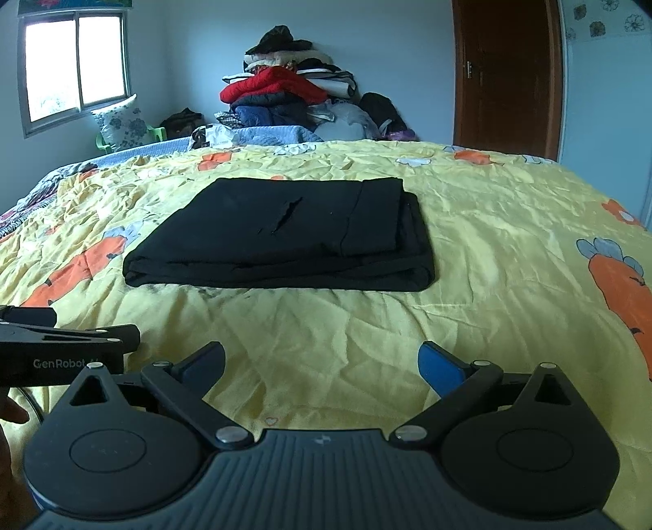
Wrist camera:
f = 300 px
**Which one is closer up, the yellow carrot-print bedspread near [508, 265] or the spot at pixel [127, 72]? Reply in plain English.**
Of the yellow carrot-print bedspread near [508, 265] and the spot at pixel [127, 72], the one in front from the camera's view is the yellow carrot-print bedspread near [508, 265].

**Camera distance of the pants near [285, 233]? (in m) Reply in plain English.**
Along the camera's viewing axis, the pants near [285, 233] is 0.246 meters out.

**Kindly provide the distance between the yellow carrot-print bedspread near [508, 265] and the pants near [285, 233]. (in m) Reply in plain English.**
The vector from the yellow carrot-print bedspread near [508, 265] to the pants near [285, 233] has a length of 0.191 meters.

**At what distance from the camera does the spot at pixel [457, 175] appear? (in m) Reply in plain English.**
Seen from the camera, the spot at pixel [457, 175] lies at a depth of 0.434 meters.

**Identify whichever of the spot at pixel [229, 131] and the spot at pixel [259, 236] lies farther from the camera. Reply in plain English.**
Between the spot at pixel [229, 131] and the spot at pixel [259, 236], the greater distance from the camera belongs to the spot at pixel [229, 131].

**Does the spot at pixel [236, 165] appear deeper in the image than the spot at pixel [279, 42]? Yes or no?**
no

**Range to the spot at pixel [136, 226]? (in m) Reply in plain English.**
The distance between the lens and the spot at pixel [136, 226] is 0.349 meters.

